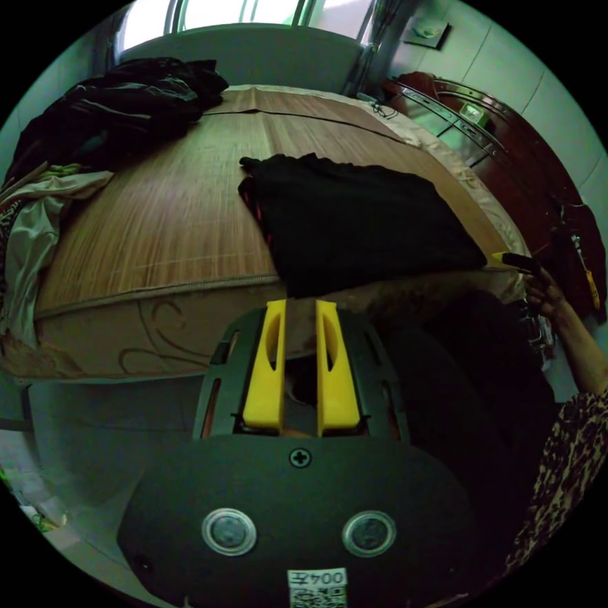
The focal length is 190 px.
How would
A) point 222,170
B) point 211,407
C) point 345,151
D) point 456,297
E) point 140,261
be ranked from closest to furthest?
point 211,407
point 140,261
point 222,170
point 456,297
point 345,151

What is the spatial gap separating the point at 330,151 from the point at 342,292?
0.41 m

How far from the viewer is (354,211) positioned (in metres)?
0.29

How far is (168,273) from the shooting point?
0.636 ft

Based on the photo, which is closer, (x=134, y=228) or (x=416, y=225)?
(x=134, y=228)

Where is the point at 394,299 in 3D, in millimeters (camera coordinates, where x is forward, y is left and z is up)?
(289, -144, 7)

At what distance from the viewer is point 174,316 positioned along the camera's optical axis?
198mm

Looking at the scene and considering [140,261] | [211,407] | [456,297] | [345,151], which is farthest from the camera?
[345,151]

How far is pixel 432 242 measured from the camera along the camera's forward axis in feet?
1.01

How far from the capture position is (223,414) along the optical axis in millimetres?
59

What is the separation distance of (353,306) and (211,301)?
0.614 feet

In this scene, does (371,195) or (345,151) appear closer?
(371,195)

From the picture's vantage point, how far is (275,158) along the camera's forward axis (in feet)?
1.02

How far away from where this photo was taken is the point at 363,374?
77 millimetres

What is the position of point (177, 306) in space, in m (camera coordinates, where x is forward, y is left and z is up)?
(0.194, 0.145, -0.002)

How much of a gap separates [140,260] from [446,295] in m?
0.53

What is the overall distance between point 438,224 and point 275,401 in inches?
17.89

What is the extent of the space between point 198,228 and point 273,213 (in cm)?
10.4

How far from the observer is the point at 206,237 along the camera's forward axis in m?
0.23

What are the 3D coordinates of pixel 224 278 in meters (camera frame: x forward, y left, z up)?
(0.208, 0.089, 0.029)

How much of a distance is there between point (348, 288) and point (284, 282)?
0.08m

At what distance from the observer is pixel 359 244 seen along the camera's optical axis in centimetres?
25.8
